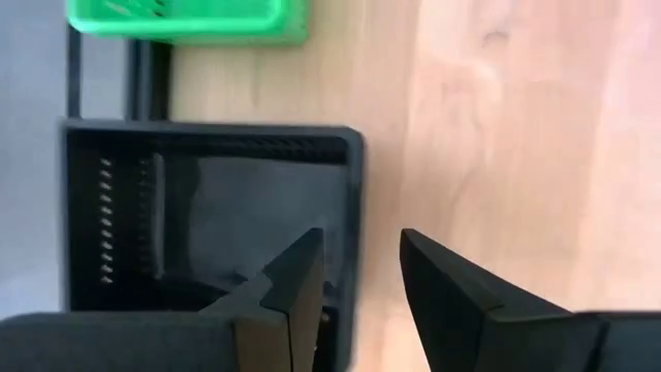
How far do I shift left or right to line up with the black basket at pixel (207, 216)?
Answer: 8.8 cm to the left
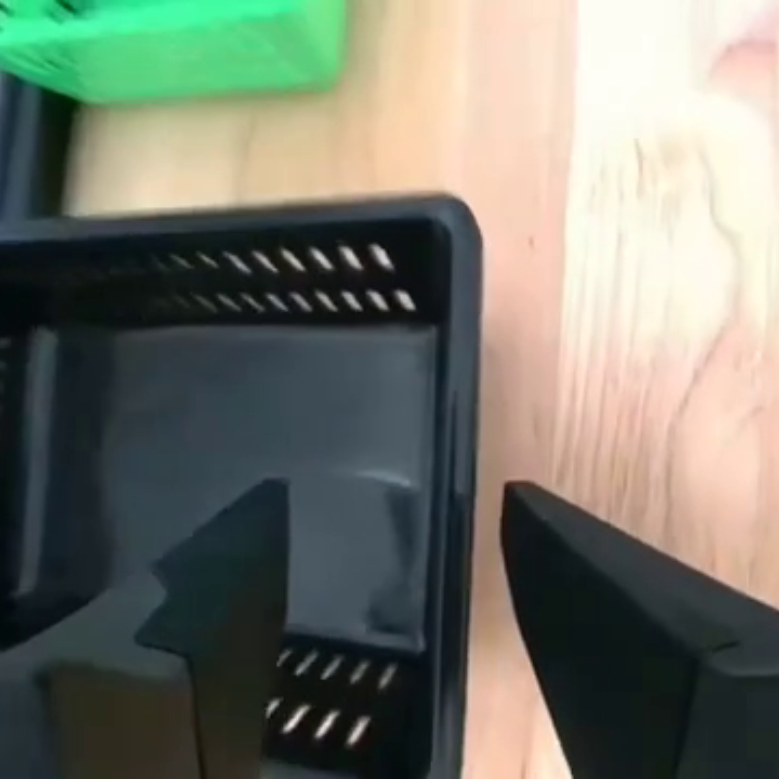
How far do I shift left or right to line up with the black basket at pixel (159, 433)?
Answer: 6.1 cm to the left
